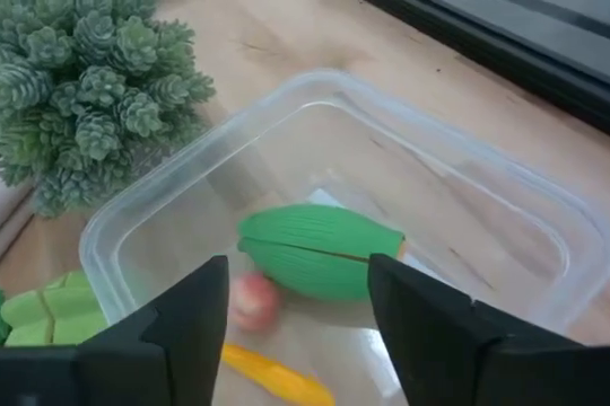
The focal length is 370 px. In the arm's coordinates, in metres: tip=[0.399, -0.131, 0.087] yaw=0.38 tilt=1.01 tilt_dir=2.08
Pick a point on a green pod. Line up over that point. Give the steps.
Green pod: pixel (310, 243)
Spot straight below the gripper: (323, 355)
Offset right in the picture ≈ 0.001 m
Offset up in the picture ≈ 0.040 m
Picture right, in the arm's axes = (cos(yaw), sin(yaw)) = (cos(0.38), sin(0.38)) = (0.929, 0.371)
Picture up, in the arm's axes = (-sin(yaw), cos(yaw)) = (-0.371, 0.929)
Move = offset right × picture right + offset up × picture up = 0.001 × (0.929, 0.371) + 0.040 × (-0.371, 0.929) = (-0.014, 0.038) m
New position = tip + move = (0.399, -0.131) + (-0.014, 0.038) = (0.385, -0.093) m
Length of the move = √((-0.014)² + 0.038²) = 0.040 m
Lined up to begin with (within 0.02 m)? 0.040 ≥ 0.02, so no
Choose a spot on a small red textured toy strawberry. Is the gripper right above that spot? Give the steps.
Small red textured toy strawberry: pixel (254, 293)
Spot straight below the gripper: (323, 355)
Offset right in the picture ≈ -0.035 m
Offset up in the picture ≈ 0.033 m
Picture right, in the arm's axes = (cos(yaw), sin(yaw)) = (cos(0.38), sin(0.38)) = (0.929, 0.371)
Picture up, in the arm's axes = (-sin(yaw), cos(yaw)) = (-0.371, 0.929)
Move = offset right × picture right + offset up × picture up = -0.035 × (0.929, 0.371) + 0.033 × (-0.371, 0.929) = (-0.045, 0.018) m
New position = tip + move = (0.399, -0.131) + (-0.045, 0.018) = (0.354, -0.113) m
Length of the move = √((-0.045)² + 0.018²) = 0.048 m
Lined up (within 0.02 m)? 0.048 ≥ 0.02, so no
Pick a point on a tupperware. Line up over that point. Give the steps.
Tupperware: pixel (327, 146)
Spot straight below the gripper: (323, 355)
Offset right in the picture ≈ 0.016 m
Offset up in the picture ≈ 0.146 m
Picture right, in the arm's axes = (cos(yaw), sin(yaw)) = (cos(0.38), sin(0.38)) = (0.929, 0.371)
Picture up, in the arm's axes = (-sin(yaw), cos(yaw)) = (-0.371, 0.929)
Move = offset right × picture right + offset up × picture up = 0.016 × (0.929, 0.371) + 0.146 × (-0.371, 0.929) = (-0.039, 0.142) m
New position = tip + move = (0.399, -0.131) + (-0.039, 0.142) = (0.360, 0.011) m
Length of the move = √((-0.039)² + 0.142²) = 0.147 m
Lined up to begin with (within 0.02 m)? 0.147 ≥ 0.02, so no
